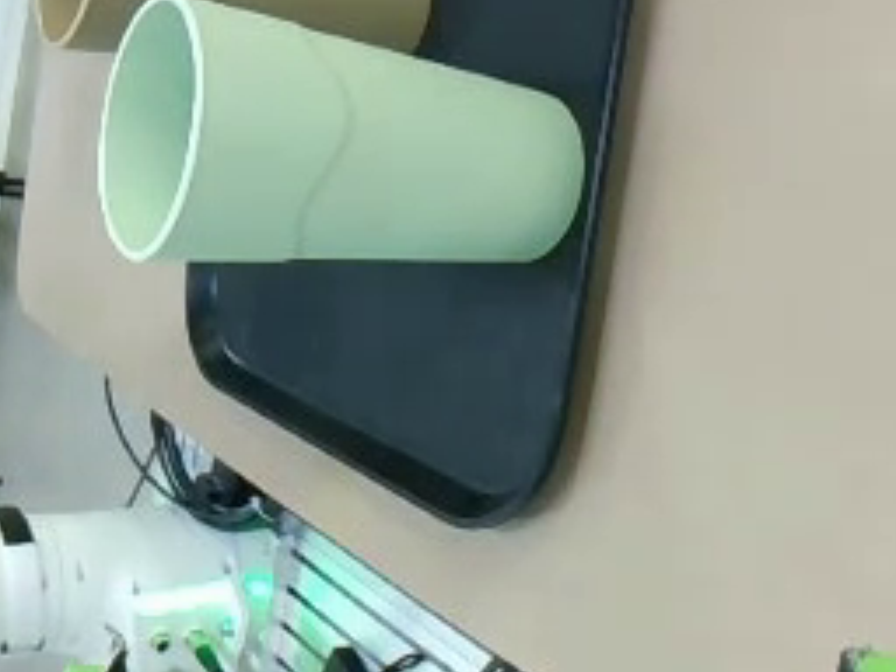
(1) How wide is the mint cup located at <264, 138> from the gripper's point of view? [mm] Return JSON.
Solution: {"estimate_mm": 72}
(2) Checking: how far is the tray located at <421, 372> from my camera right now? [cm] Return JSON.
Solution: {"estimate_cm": 54.8}
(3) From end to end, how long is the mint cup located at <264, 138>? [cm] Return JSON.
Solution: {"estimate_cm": 17.0}
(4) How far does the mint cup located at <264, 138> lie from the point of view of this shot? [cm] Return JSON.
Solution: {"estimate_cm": 37.7}
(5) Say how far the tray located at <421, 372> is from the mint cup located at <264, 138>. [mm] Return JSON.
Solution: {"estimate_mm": 192}
